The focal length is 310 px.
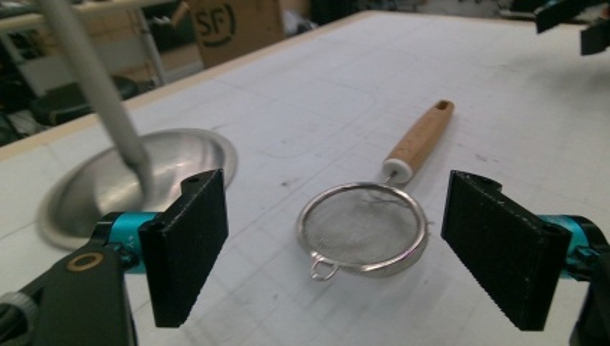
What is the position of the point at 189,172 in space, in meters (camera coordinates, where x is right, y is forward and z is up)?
(-0.093, 0.249, 0.001)

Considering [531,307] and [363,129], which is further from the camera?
[363,129]

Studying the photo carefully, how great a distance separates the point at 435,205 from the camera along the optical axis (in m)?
0.198

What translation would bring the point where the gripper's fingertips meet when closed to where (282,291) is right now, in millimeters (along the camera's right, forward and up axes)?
(-21, 46, -53)

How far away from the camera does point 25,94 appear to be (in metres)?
2.025

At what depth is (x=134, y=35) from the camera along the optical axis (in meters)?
1.679

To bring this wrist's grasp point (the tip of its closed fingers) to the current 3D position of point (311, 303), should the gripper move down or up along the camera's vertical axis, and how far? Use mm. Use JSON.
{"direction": "down", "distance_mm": 56}

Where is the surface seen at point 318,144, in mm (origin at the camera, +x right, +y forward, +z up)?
(11, 266, 24)

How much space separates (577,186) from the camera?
0.200m

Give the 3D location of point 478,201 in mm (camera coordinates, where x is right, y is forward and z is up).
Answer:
(48, 86, -8)

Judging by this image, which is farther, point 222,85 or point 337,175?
point 222,85

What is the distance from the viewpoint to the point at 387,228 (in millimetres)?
187

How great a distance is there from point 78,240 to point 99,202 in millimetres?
41

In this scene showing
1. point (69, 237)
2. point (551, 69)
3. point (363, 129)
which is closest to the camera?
point (69, 237)

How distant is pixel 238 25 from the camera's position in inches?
70.44

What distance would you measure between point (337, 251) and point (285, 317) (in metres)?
0.046

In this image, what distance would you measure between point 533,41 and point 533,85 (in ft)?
0.527

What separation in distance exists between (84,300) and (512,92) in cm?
37.1

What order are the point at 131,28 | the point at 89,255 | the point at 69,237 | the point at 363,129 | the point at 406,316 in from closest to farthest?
the point at 89,255
the point at 406,316
the point at 69,237
the point at 363,129
the point at 131,28

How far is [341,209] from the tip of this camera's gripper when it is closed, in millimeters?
92

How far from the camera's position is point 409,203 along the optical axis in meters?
0.184

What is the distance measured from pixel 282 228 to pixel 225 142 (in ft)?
0.395

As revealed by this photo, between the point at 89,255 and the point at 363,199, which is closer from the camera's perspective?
the point at 89,255

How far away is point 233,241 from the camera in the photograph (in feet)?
0.621

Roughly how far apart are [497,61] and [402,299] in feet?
1.169

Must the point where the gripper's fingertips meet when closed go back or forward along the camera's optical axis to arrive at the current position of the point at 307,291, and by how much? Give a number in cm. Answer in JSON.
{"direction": "forward", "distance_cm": 4.5}

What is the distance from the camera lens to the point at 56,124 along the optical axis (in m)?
0.910
